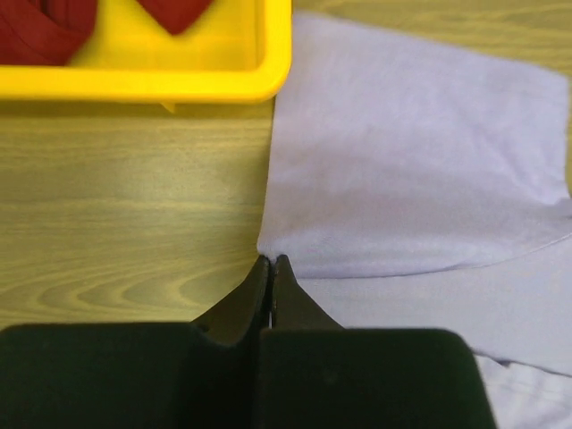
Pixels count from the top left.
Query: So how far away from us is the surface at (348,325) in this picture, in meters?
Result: Looking through the camera, the surface at (348,325) is about 0.227 m away.
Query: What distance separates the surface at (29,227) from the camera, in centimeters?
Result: The surface at (29,227) has a depth from the camera of 21.1 cm.
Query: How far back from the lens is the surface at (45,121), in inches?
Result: The depth of the surface at (45,121) is 8.1 in.
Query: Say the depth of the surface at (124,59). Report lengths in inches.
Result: The distance from the camera to the surface at (124,59) is 8.0 in.
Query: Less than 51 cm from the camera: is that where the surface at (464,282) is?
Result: Yes.
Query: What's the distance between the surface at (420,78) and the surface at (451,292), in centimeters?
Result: In the real scene, the surface at (420,78) and the surface at (451,292) are separated by 14.1 cm, point to point.
